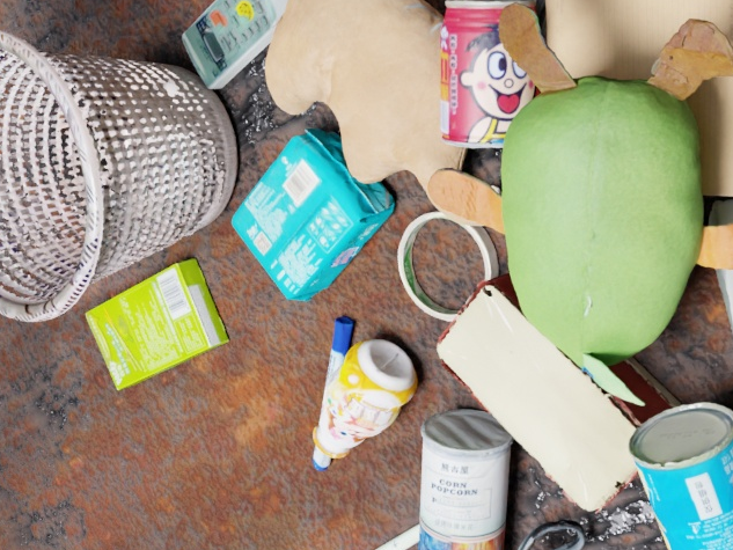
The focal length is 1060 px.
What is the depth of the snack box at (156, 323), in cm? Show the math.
Edges: (99, 349), (212, 297)
True size across the view ≈ 11.9 cm
Size in pixels = √((212 - 99)² + (349 - 297)²) = 124 px
Depth = focal length × true size / size in pixels = 1060 × 11.9 / 124 = 101.7 cm
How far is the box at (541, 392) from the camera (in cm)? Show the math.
Edges: (467, 302), (637, 474)
True size across the view ≈ 17.0 cm
Size in pixels = √((637 - 467)² + (474 - 302)²) = 242 px
Depth = focal length × true size / size in pixels = 1060 × 17.0 / 242 = 74.5 cm
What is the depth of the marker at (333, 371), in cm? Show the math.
Edges: (345, 315), (320, 470)
True size across the view ≈ 13.5 cm
Size in pixels = √((345 - 320)² + (470 - 315)²) = 157 px
Depth = focal length × true size / size in pixels = 1060 × 13.5 / 157 = 91.1 cm
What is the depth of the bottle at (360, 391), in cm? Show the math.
Edges: (398, 345), (325, 455)
True size across the view ≈ 10.8 cm
Size in pixels = √((398 - 325)² + (455 - 345)²) = 132 px
Depth = focal length × true size / size in pixels = 1060 × 10.8 / 132 = 86.7 cm
